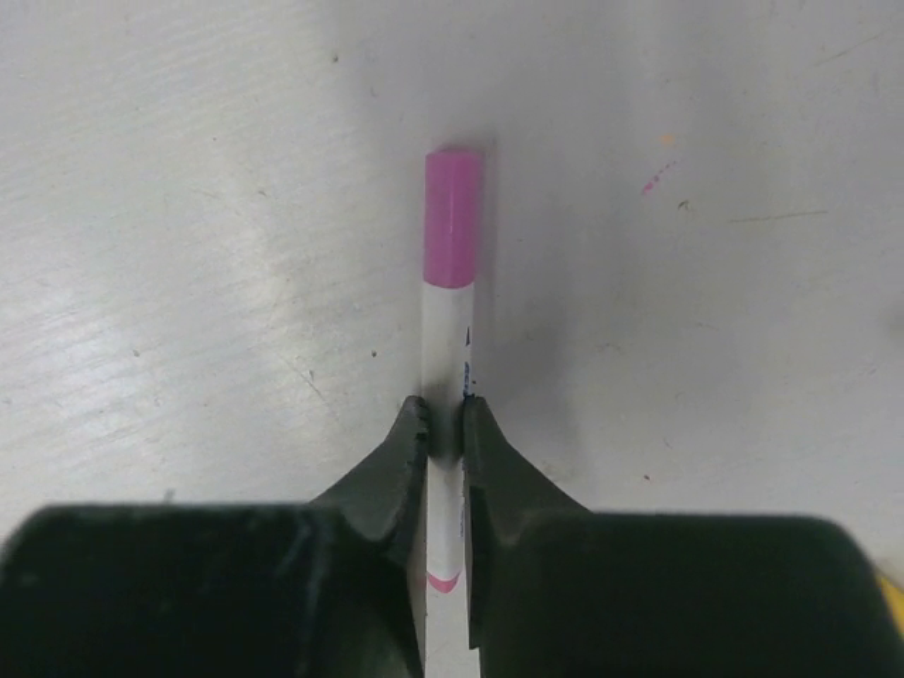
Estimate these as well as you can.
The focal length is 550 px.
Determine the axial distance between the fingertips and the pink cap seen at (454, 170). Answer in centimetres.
2.9
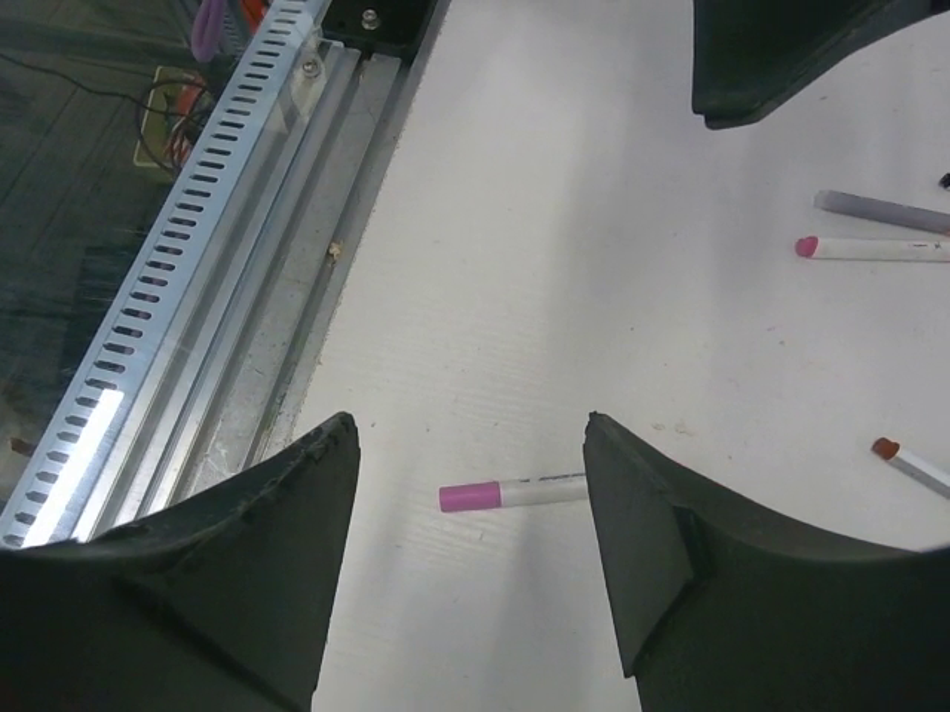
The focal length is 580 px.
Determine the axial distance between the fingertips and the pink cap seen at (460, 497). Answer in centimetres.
4.9
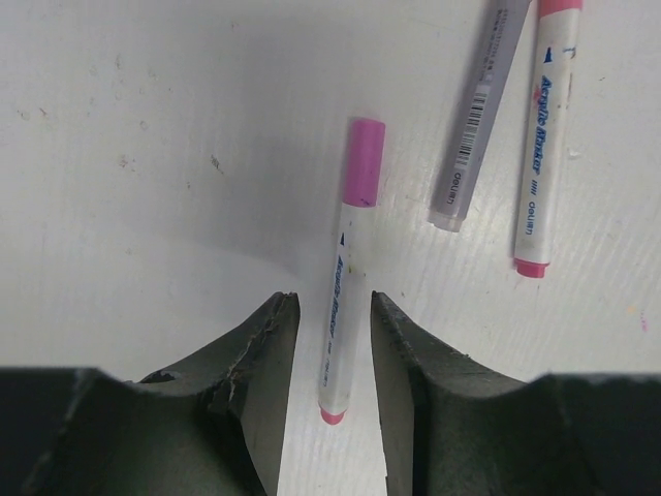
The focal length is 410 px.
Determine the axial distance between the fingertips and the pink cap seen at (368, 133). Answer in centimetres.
4.4
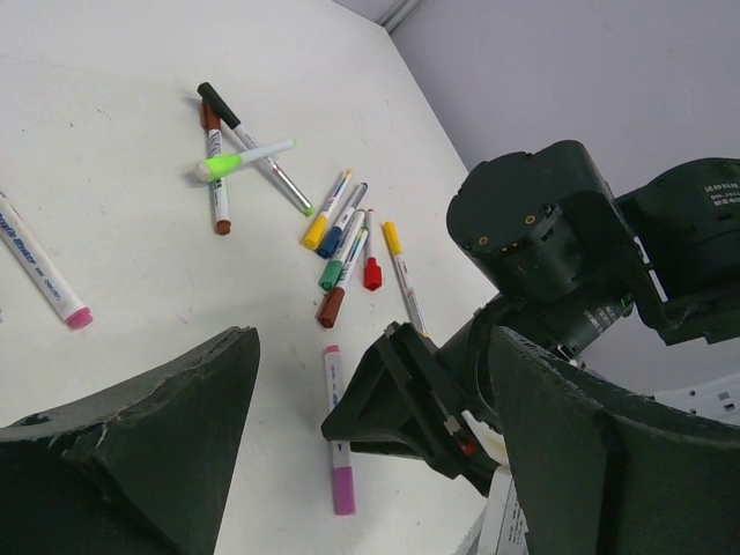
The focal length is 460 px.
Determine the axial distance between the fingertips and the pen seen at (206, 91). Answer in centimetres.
27.5
